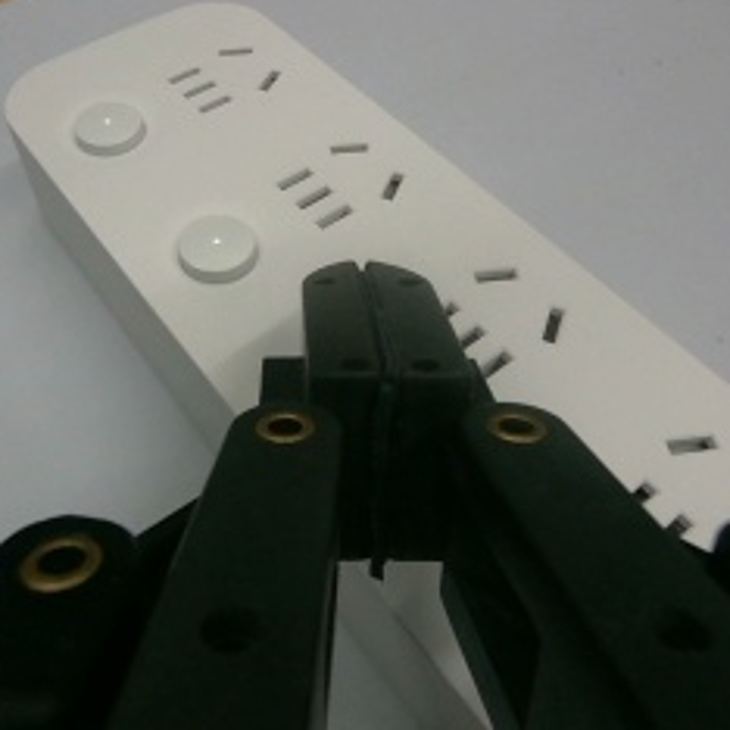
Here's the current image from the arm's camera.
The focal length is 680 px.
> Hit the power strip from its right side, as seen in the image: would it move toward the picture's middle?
no
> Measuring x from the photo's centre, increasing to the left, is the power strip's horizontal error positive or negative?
positive
